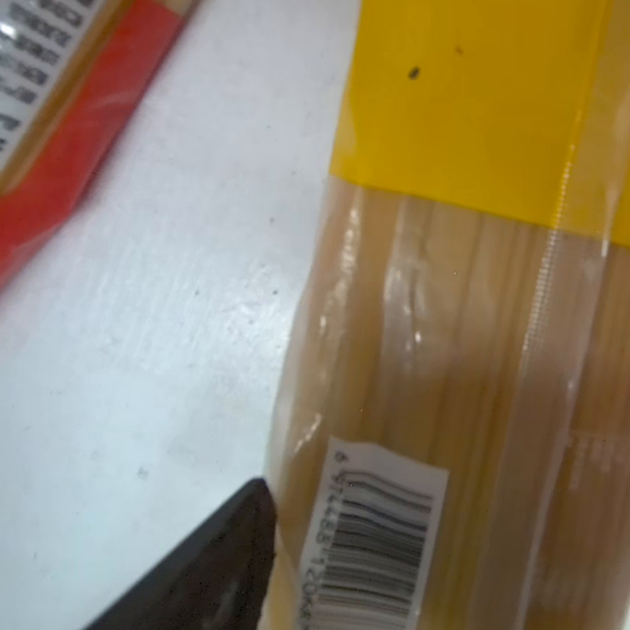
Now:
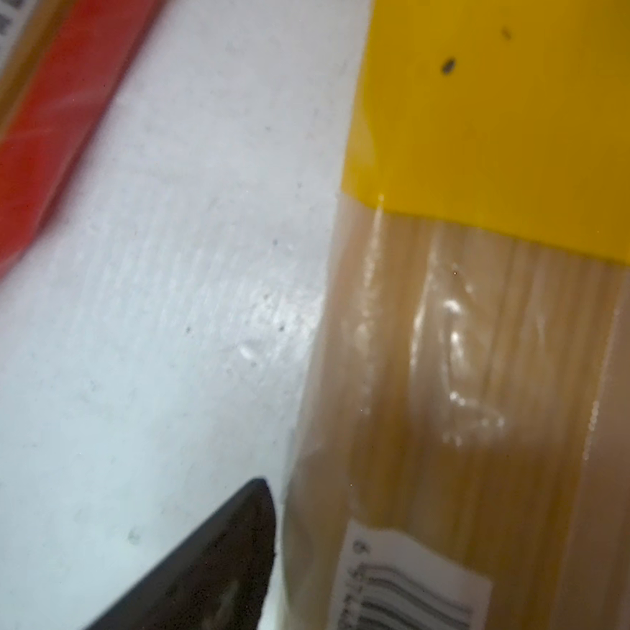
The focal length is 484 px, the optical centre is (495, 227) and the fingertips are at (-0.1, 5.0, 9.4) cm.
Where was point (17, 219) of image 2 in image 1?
[60, 196]
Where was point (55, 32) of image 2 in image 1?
[101, 46]
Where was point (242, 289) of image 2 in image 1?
[243, 259]
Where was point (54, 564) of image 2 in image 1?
[72, 498]
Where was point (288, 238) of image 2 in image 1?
[282, 216]
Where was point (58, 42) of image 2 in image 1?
[103, 54]
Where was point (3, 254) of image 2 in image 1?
[47, 225]
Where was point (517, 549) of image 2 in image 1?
[467, 447]
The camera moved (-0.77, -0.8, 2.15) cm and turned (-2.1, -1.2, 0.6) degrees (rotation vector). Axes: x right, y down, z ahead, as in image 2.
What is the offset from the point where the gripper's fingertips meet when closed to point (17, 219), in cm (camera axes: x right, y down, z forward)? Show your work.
Match in image 1: (60, 196)
Lens distortion: small
With the camera's turn undone = (60, 196) rotated by (2.1, 1.2, -0.6) degrees = (76, 183)
Shift in x = 76 − 17 = 59 px
Pixels from centre = 76 − 495 = -419 px
Depth = (focal length × move right − pixels from centre × move ahead) ÷ shift = (484 × (-0.77) − (-419) × 2.15) ÷ 59 = (-372.68 − (-900.85)) ÷ 59 = 528.17 ÷ 59 = 9.0 cm
Right of the camera = (x − centre x) × depth ÷ focal length = (17 − 495) × 9.0 ÷ 484 = -8.9 cm
Down from the camera = (y − centre y) × depth ÷ focal length = (219 − 227) × 9.0 ÷ 484 = -0.1 cm
Offset = (right, down, depth) − fingertips = (-8.9, -0.1, 9.0) − (-0.1, 5.0, 9.4) = (-8.8, -5.1, -0.4) cm
Would the fingertips close on that exact spot? no
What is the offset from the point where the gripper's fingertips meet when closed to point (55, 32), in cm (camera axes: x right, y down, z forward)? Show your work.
Match in image 1: (101, 46)
Lens distortion: small
With the camera's turn undone = (101, 46) rotated by (2.1, 1.2, -0.6) degrees = (110, 33)
Shift in x = 110 − 55 = 55 px
Pixels from centre = 110 − 495 = -385 px
Depth = (focal length × move right − pixels from centre × move ahead) ÷ shift = (484 × (-0.77) − (-385) × 2.15) ÷ 55 = (-372.68 − (-827.75)) ÷ 55 = 455.07 ÷ 55 = 8.3 cm
Right of the camera ≈ -7.5 cm
Down from the camera ≈ -3.1 cm
Offset = (right, down, depth) − fingertips = (-7.5, -3.1, 8.3) − (-0.1, 5.0, 9.4) = (-7.4, -8.1, -1.1) cm
Would the fingertips close on that exact spot? no
